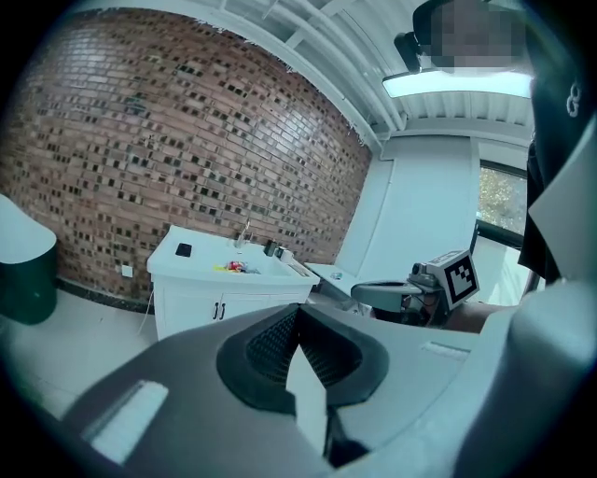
farther object (the point at (358, 124) | the point at (282, 161))	the point at (358, 124)
front-most of the point at (314, 222), the point at (276, 138)	the point at (276, 138)
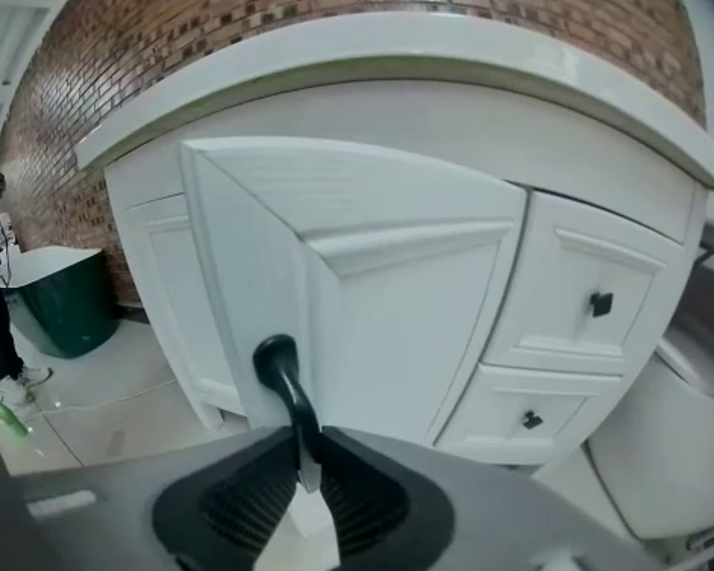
farther object (the point at (97, 280) | the point at (150, 411))	the point at (97, 280)
front-most of the point at (143, 335), the point at (132, 250)	the point at (132, 250)
